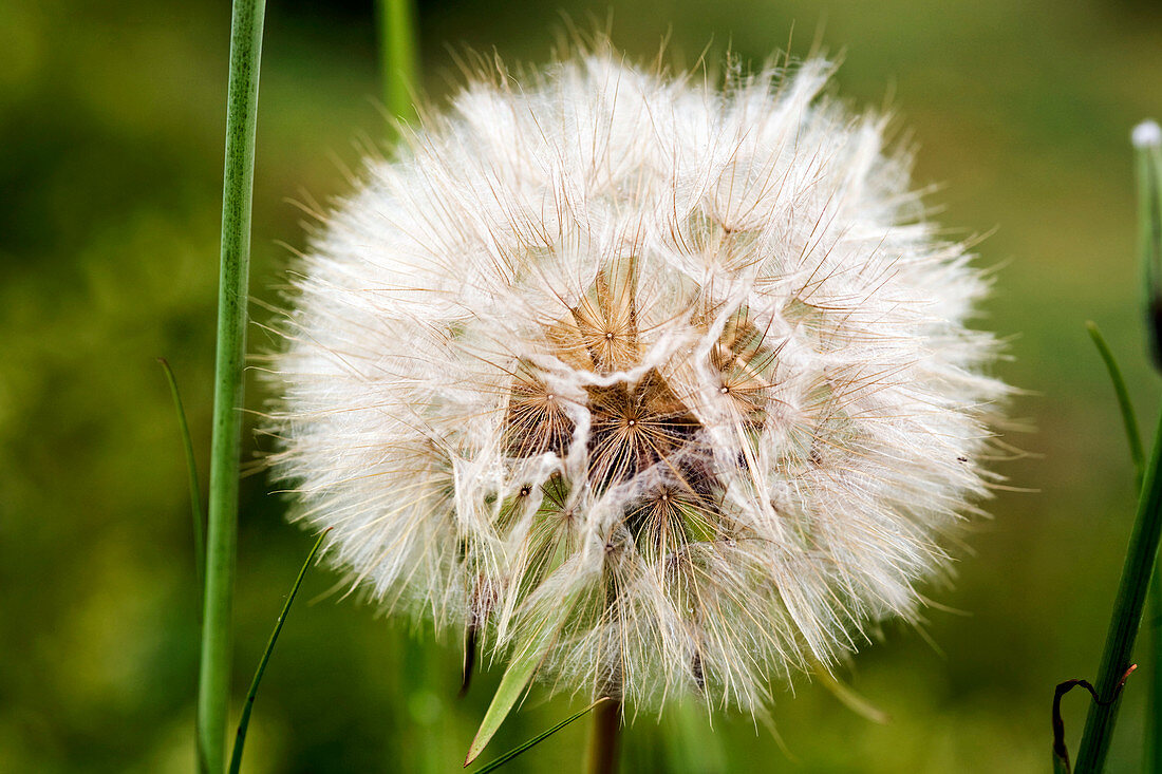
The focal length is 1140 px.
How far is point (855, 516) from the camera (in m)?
0.124
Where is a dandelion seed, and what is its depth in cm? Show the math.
Position in the image: (638, 378)
Opposite edges: (278, 355), (992, 413)
Span in the image = √((992 − 278)² + (413 − 355)²) = 716 px
True span ≈ 8.0 cm
Distance from the camera = focal length × true span ÷ span in the image = 1140 × 8.0 ÷ 716 = 12.7 cm
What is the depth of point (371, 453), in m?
0.127
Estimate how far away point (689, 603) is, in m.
0.123
